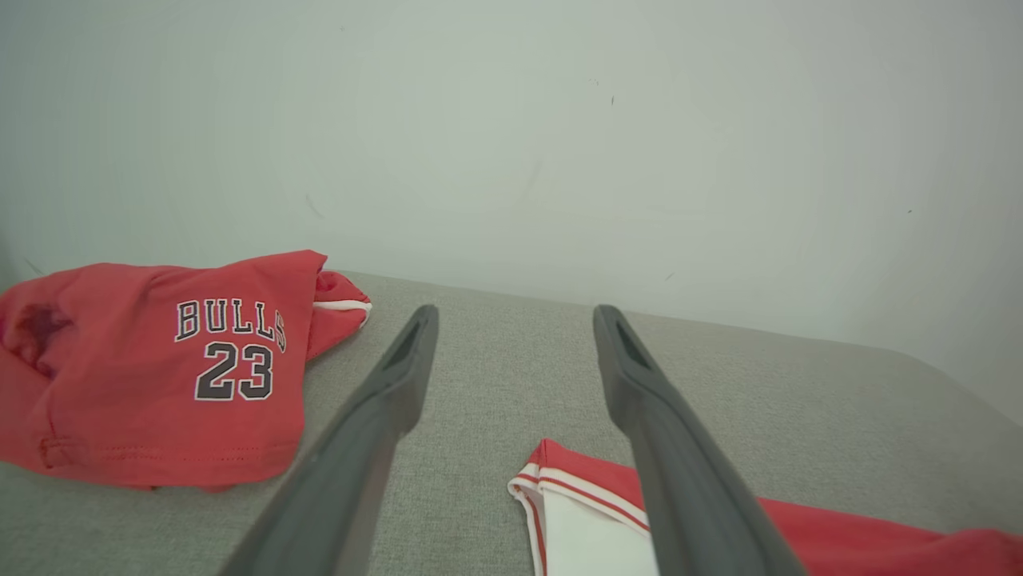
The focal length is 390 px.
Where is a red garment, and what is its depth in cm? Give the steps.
Location: (154, 354)
Opposite edges: (178, 267), (192, 485)
Size in pixels = sqrt((192 - 178)^2 + (485 - 267)^2) = 218 px
Real size: about 11.5 cm
Depth = focal length * real size / size in pixels = 390 * 11.5 / 218 = 20.6 cm
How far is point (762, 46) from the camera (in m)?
0.505
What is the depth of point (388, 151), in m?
0.549
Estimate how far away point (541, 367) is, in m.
0.346
